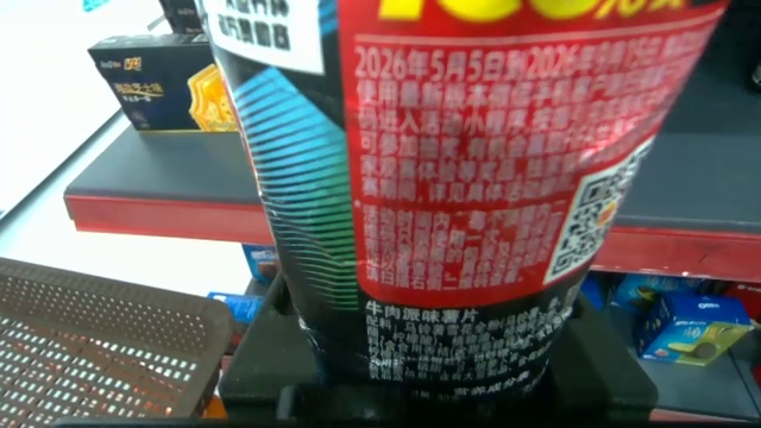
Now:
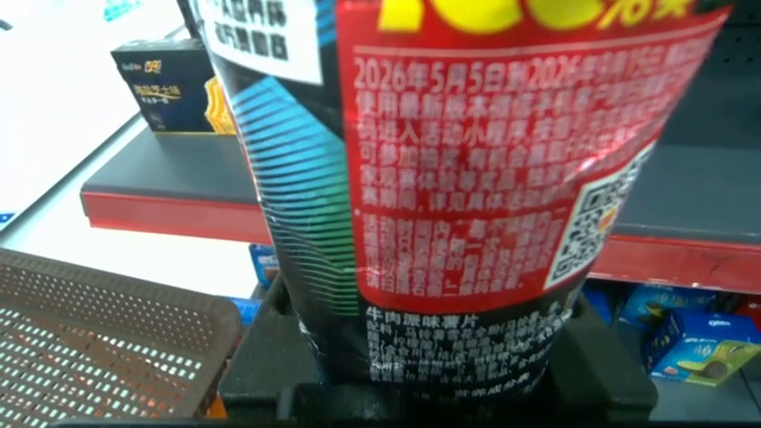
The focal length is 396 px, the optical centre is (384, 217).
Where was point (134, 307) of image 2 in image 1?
[126, 311]
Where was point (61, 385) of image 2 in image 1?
[55, 391]
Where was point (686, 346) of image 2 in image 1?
[676, 329]
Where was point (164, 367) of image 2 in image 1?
[159, 370]
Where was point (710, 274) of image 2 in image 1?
[699, 262]
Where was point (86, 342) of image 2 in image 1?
[78, 347]
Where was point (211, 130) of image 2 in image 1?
[196, 127]
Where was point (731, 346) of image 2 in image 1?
[720, 328]
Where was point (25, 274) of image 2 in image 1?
[12, 280]
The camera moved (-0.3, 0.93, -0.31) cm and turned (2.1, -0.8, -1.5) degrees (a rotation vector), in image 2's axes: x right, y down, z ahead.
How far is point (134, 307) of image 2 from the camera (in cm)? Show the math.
Match in image 1: (126, 311)
Lens distortion: small
Corrected for the turn = (126, 311) rotated by (-2.1, 0.8, 1.5) degrees = (129, 319)
Disparity in y = 319 - 307 = 12 px
Pixels from centre = 319 - 217 = 102 px
Depth = (focal length · move down - pixels from centre · move ahead) / disparity = (396 · 0.93 - 102 · (-0.31)) / 12 = (368.28 - (-31.62)) / 12 = 399.9 / 12 = 33.3 cm
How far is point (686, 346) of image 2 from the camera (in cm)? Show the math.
Match in image 1: (676, 329)
Lens distortion: small
Corrected for the turn = (676, 329) rotated by (-2.1, 0.8, 1.5) degrees = (685, 354)
Disparity in y = 354 - 346 = 8 px, too small to triangulate
Depth by eye ≈ 56.4 cm
